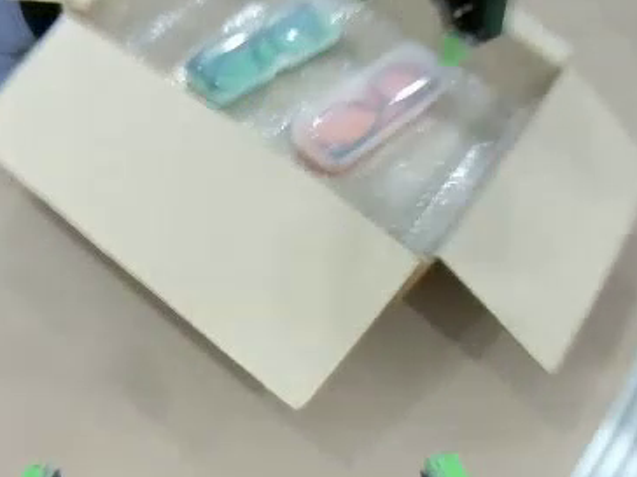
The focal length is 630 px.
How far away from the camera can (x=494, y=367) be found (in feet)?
1.664

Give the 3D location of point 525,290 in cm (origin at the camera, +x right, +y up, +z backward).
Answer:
(14.8, -3.5, -43.4)

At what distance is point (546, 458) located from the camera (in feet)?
1.586

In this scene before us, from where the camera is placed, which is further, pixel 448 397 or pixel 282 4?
pixel 282 4

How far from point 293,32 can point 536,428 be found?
1.369ft

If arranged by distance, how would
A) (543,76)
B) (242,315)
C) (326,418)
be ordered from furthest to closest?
(543,76), (326,418), (242,315)

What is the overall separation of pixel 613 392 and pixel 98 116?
1.604 ft

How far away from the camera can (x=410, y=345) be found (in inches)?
19.77

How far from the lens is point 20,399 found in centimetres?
42.9

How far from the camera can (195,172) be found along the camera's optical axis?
1.427 ft

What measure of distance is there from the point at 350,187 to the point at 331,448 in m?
0.219

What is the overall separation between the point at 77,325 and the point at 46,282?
47mm

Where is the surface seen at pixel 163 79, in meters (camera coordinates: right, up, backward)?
(-0.112, 0.120, -0.454)

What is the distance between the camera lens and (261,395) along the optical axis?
1.526ft

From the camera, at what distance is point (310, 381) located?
1.315 feet

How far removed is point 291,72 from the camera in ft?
1.941

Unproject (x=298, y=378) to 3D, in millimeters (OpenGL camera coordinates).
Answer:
(-12, -90, -401)

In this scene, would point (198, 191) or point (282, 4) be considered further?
point (282, 4)

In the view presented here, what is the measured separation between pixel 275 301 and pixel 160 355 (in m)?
0.115

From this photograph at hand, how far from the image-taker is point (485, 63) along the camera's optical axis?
1.935 feet

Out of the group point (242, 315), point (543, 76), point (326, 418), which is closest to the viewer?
point (242, 315)

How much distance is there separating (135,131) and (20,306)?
168mm

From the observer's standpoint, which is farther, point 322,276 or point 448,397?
point 448,397
